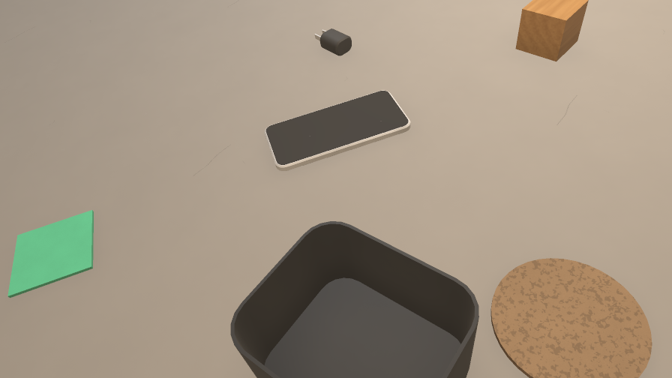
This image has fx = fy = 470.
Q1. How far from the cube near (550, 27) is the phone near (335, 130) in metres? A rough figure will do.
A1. 0.26 m

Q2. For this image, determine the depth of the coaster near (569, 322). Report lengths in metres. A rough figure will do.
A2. 0.32 m

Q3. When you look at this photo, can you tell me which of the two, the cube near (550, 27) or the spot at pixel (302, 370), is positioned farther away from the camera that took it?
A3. the cube near (550, 27)

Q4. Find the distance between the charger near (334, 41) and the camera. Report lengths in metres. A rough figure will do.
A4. 0.58 m

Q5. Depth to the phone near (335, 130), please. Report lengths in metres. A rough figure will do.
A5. 0.49 m

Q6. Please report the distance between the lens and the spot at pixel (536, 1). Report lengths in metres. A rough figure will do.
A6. 0.52 m

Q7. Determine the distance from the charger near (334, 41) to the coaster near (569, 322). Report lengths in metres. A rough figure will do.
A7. 0.41 m

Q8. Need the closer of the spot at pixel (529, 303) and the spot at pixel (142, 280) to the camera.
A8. the spot at pixel (529, 303)

